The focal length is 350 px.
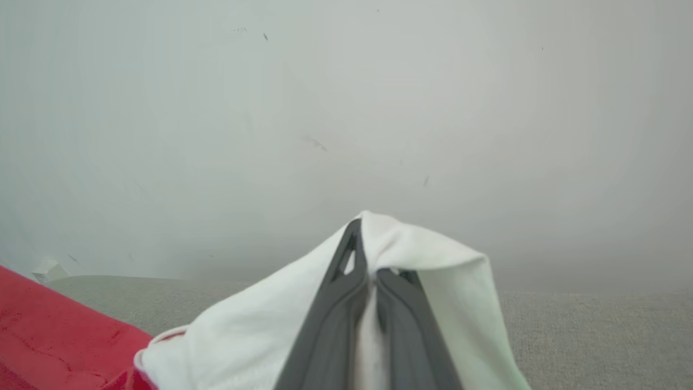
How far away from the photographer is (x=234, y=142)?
576 mm

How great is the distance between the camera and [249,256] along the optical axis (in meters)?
0.733

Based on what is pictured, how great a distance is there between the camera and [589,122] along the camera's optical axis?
372 millimetres

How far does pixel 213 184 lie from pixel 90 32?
0.304m

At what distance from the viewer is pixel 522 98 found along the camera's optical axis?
0.384 meters

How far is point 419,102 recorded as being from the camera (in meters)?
0.432

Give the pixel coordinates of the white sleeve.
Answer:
(244, 348)

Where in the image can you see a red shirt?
(31,364)

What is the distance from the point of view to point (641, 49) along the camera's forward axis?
0.316m

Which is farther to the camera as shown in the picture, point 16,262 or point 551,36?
point 16,262

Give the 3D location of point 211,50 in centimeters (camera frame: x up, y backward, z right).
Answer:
(20.6, -49.9, -19.2)

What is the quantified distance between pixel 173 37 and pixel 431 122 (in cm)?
39.1

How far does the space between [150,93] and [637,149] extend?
2.300 feet

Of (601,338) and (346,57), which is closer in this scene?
(601,338)

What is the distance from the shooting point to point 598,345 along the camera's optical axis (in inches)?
10.52

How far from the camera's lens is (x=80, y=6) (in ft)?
1.751

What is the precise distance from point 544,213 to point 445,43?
0.265 m

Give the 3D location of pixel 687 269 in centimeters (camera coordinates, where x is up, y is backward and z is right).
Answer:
(-10.2, -42.8, 46.3)

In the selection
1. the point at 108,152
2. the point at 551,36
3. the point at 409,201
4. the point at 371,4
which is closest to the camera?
the point at 551,36
